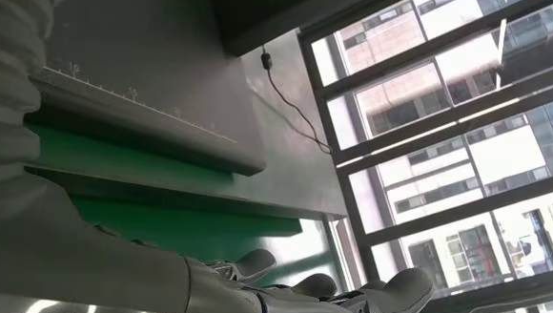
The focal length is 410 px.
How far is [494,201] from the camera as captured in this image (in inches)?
82.96

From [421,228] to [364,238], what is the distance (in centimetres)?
35.3

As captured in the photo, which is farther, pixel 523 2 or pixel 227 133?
pixel 523 2

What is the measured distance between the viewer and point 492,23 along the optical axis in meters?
2.21

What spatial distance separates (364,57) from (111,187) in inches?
98.16

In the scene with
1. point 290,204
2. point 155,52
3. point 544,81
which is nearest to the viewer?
point 155,52

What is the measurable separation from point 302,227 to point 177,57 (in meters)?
0.38

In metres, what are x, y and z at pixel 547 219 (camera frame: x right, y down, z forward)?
(1.409, 0.327, 1.972)

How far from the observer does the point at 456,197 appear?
2.22m

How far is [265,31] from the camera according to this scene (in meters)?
0.46

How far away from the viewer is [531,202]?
2024mm

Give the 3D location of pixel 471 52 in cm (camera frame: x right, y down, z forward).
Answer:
(111.8, -59.9, 227.6)

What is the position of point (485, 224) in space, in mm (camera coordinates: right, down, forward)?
(1149, 373, 2125)

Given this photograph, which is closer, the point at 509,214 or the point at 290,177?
the point at 290,177

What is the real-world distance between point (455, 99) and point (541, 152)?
0.54 meters

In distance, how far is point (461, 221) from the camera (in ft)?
7.20

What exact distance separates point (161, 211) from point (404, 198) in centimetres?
216.5

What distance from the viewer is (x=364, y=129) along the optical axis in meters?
2.56

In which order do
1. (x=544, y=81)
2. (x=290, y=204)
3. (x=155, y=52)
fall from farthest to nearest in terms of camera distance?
(x=544, y=81) → (x=290, y=204) → (x=155, y=52)

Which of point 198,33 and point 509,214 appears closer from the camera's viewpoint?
point 198,33

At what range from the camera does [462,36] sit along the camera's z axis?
7.528ft

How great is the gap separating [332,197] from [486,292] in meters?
1.82

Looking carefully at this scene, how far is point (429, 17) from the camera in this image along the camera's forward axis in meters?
2.43
